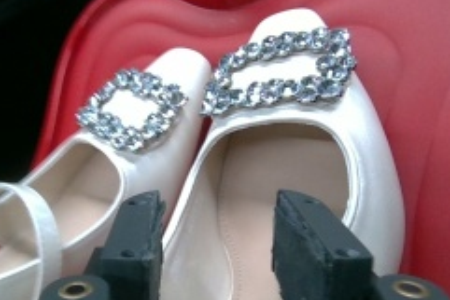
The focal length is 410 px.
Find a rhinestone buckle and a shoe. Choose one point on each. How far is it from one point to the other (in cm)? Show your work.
Rhinestone buckle: at (129, 138), depth ≈ 18.1 cm
Shoe: at (42, 217), depth ≈ 16.7 cm
Gap in the image plane ≈ 4.9 cm
Depth gap = 18.1 − 16.7 = 1.4 cm
Distance = √(gap in the image plane² + depth gap²) = √(4.9² + 1.4²) = 5.1 cm
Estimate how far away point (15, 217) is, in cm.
20.1
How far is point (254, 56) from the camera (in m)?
0.180
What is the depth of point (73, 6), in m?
1.158
